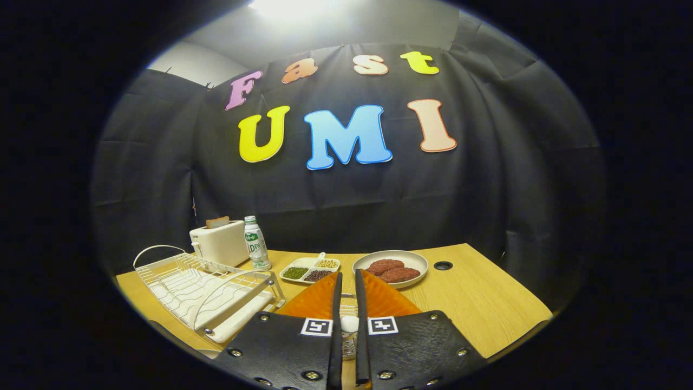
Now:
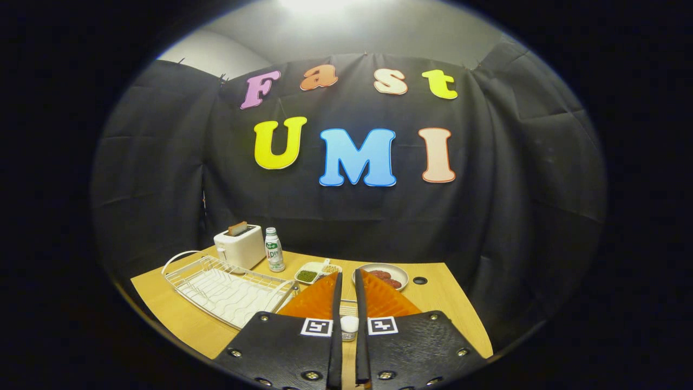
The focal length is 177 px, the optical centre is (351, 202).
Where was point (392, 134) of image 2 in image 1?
[379, 109]
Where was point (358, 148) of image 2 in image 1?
[345, 126]
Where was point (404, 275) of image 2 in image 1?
[421, 261]
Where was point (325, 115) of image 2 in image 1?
[308, 102]
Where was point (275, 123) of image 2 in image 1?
[258, 116]
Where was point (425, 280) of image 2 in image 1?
[450, 265]
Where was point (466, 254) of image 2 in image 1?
[489, 230]
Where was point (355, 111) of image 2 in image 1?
[338, 93]
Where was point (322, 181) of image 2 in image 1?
[310, 165]
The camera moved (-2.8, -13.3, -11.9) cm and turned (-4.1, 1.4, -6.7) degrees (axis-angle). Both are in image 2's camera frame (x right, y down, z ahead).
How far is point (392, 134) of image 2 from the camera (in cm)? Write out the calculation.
In image 1: (379, 109)
Lens distortion: too large to triangulate
Depth ≈ 75.7 cm
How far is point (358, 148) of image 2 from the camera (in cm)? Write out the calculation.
In image 1: (345, 126)
Lens distortion: too large to triangulate
Depth ≈ 77.9 cm
